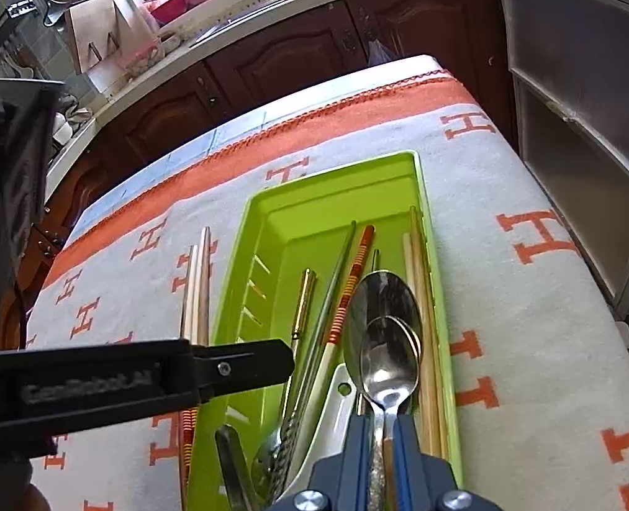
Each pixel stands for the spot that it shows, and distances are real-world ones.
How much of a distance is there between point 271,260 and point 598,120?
25.35 inches

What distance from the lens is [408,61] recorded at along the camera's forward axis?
18.63 inches

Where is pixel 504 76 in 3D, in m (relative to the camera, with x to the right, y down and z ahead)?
(0.488, -0.524, 0.876)

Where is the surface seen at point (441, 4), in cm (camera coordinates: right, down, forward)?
(27.0, -63.9, 75.5)

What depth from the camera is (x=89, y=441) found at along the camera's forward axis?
250 mm

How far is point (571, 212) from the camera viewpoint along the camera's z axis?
2.537 feet

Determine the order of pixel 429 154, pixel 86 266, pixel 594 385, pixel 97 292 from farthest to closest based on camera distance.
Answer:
pixel 86 266, pixel 97 292, pixel 429 154, pixel 594 385

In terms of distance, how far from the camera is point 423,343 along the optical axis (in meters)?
0.163

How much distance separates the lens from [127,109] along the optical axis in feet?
2.950

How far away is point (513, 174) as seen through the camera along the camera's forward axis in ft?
0.805

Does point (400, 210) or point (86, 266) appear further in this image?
point (86, 266)

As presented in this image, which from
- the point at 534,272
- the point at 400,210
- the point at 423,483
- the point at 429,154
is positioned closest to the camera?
the point at 423,483

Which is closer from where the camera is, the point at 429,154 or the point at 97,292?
the point at 429,154

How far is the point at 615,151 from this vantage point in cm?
48.8

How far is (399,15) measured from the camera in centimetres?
78.6

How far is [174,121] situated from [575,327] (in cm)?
102.6

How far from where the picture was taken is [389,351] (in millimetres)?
165

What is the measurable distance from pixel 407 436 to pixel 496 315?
11.1cm

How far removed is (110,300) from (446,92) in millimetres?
412

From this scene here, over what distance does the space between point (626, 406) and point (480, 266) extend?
114 mm

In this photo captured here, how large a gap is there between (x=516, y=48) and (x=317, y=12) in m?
0.478

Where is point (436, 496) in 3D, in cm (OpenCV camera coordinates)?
(2.7, 5.5, 7.1)

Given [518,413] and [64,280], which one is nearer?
[518,413]
